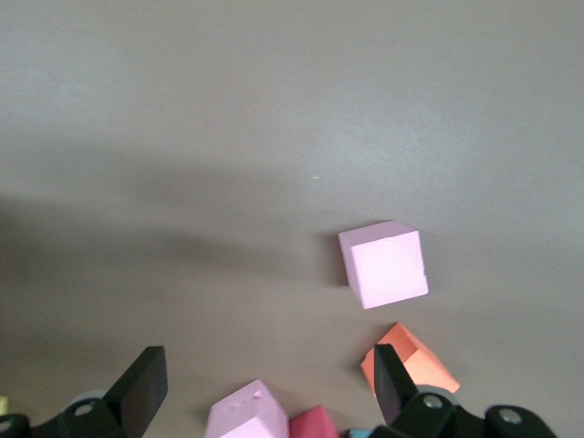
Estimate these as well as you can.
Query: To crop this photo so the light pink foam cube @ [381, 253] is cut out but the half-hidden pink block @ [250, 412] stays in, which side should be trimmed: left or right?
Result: Right
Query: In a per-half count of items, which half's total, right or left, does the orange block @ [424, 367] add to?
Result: Right
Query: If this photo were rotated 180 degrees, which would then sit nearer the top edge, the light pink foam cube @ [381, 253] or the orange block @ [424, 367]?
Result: The orange block
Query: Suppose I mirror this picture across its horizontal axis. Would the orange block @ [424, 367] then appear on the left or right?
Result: Right
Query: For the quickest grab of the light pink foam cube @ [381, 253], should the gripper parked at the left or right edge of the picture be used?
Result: Right
